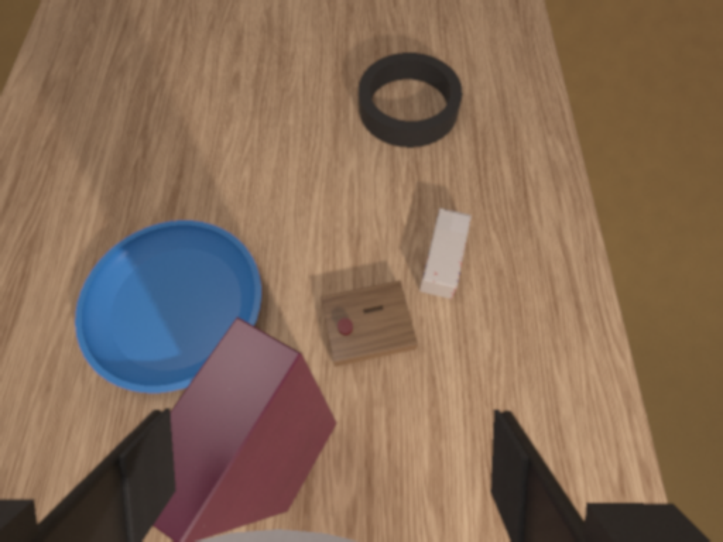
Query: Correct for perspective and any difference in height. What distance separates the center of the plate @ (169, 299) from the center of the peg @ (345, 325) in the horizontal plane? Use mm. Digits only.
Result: 138
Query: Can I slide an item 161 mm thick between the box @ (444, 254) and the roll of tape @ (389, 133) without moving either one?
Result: no
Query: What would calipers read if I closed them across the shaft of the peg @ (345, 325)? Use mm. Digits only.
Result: 12
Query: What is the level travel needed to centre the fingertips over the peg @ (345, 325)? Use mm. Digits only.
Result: 99
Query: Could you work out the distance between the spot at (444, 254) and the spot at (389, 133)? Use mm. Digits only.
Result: 136
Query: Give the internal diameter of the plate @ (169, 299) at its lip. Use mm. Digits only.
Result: 132
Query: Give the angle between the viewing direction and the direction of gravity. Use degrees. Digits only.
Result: 25
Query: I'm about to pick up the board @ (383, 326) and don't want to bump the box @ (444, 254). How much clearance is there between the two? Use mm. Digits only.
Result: 15
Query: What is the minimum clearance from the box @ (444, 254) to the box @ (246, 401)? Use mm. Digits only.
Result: 121
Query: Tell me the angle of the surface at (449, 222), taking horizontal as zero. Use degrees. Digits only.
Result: 0
